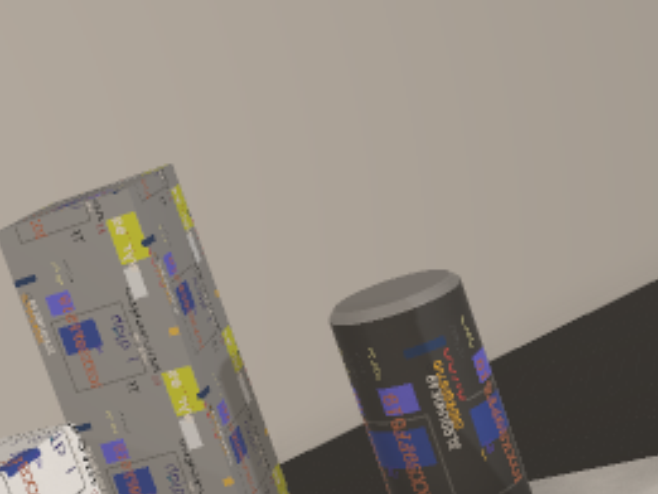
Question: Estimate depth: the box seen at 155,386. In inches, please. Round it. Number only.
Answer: 27

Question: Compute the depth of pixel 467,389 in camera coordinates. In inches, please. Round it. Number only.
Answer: 27

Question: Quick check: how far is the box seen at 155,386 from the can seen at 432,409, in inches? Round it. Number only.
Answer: 5

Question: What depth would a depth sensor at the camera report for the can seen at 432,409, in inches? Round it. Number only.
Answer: 27

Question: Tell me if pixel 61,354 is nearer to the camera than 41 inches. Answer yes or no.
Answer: yes

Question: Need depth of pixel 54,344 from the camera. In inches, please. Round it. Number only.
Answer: 27

